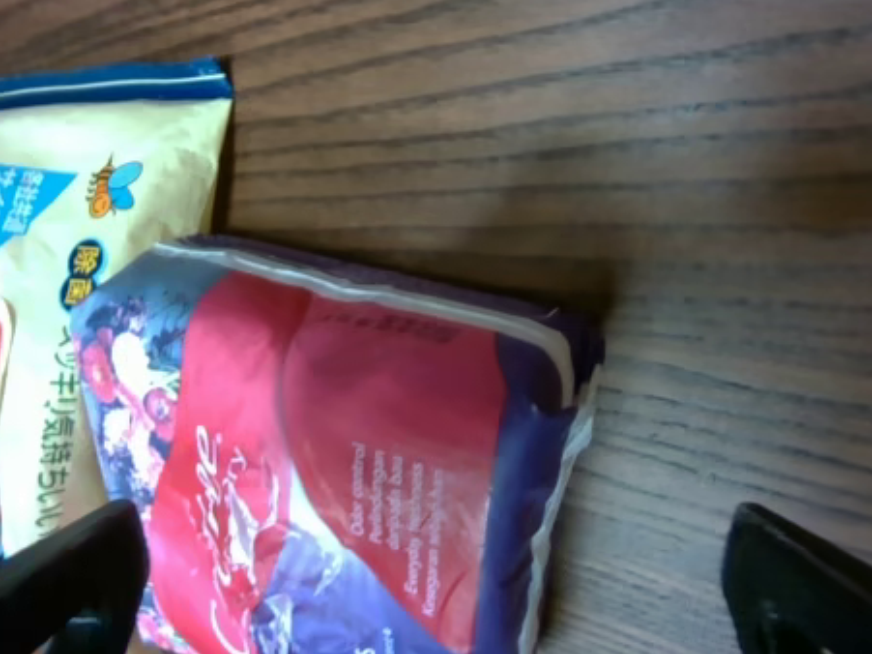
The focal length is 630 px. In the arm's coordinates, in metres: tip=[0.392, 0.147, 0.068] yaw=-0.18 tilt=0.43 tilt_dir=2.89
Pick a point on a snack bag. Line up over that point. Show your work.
Snack bag: at (341, 405)
Spot straight below the gripper: (478, 462)
Gap right in the image ≈ -0.028 m
Gap up in the image ≈ 0.004 m
Image right, in the arm's axes = (cos(yaw), sin(yaw)) = (cos(-0.18), sin(-0.18)) = (0.984, -0.179)
Image up, in the arm's axes = (-sin(yaw), cos(yaw)) = (0.179, 0.984)
Move = gap right × image right + gap up × image up = -0.028 × (0.984, -0.179) + 0.004 × (0.179, 0.984) = (-0.027, 0.009) m
New position = tip + move = (0.392, 0.147) + (-0.027, 0.009) = (0.365, 0.156) m
Length of the move = √((-0.027)² + 0.009²) = 0.028 m
Lined up to begin with (within 0.02 m)? 0.028 ≥ 0.02, so no
